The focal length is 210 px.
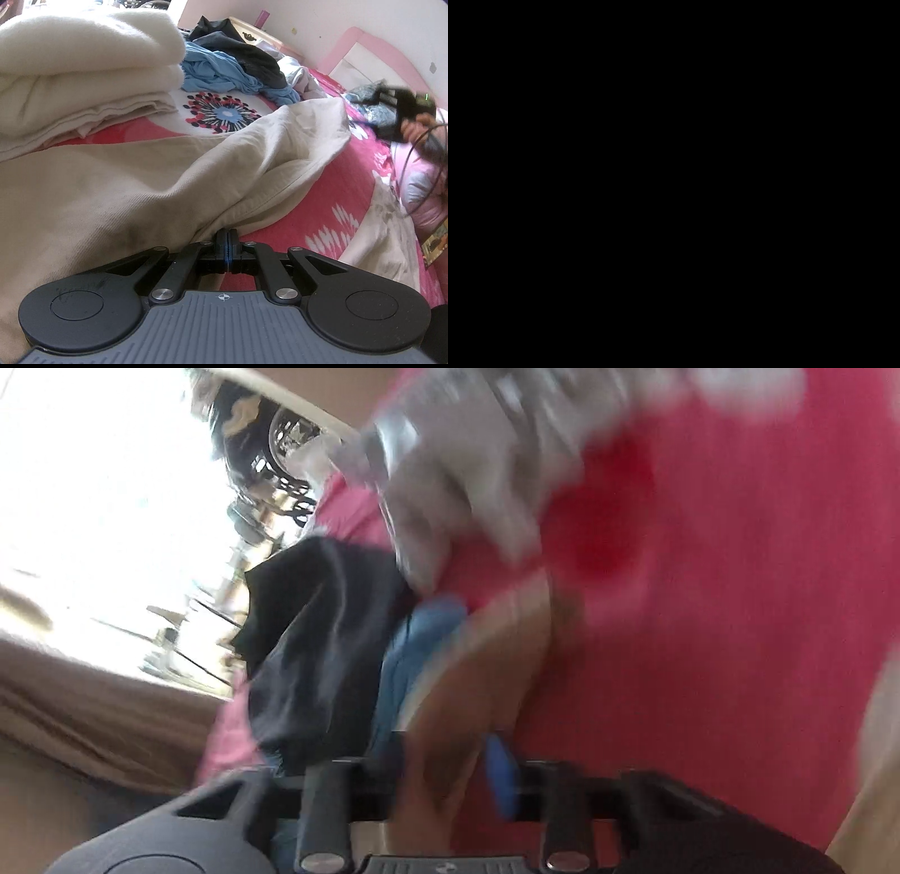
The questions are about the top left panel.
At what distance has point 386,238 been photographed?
0.774 ft

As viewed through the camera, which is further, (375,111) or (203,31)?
(375,111)

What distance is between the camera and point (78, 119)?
145mm

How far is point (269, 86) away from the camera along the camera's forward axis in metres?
0.373

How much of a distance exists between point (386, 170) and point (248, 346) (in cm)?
67.6

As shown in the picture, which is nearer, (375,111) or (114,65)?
(114,65)

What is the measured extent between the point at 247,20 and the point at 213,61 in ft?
5.000

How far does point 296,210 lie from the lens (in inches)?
7.95

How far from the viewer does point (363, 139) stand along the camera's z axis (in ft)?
1.983

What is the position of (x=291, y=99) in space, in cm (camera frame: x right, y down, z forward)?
(14.0, -18.4, 40.9)

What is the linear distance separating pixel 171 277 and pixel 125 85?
0.560ft

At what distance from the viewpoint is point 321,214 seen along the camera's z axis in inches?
8.56

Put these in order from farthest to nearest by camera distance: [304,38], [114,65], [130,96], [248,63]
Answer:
[304,38]
[248,63]
[130,96]
[114,65]

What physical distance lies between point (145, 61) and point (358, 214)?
1.041 feet

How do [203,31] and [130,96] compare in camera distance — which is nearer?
[130,96]

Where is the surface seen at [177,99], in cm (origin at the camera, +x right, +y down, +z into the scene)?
(-6.2, -11.0, 25.0)

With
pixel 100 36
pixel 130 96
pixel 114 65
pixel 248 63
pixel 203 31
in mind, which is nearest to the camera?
pixel 100 36

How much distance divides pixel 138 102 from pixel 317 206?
0.724ft

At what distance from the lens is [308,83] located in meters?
0.520

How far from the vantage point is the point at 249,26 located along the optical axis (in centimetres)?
115.8

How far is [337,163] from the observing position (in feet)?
1.097

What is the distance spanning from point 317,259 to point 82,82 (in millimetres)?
204

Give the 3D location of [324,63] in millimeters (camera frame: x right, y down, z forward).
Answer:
(697, -859, 1181)
